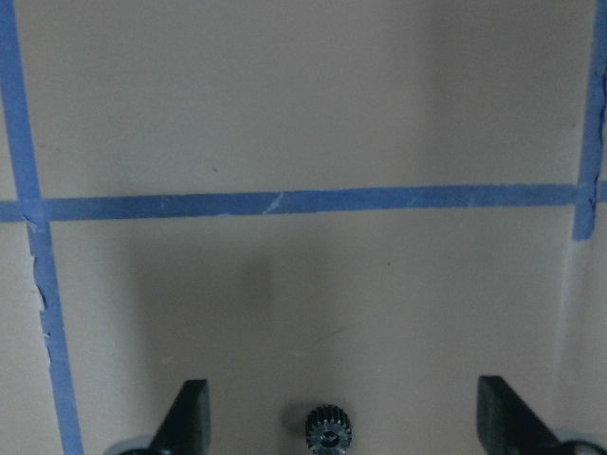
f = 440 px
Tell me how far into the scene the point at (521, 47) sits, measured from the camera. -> 18.1 centimetres or so.
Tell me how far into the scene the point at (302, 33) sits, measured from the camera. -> 17.9 centimetres or so.
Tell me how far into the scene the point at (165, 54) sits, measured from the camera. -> 17.9 centimetres or so.
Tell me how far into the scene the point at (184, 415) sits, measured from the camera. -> 12.0 centimetres or so.
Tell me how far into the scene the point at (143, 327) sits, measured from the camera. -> 20.3 centimetres or so.
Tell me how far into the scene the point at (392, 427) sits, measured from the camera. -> 21.8 centimetres or so.
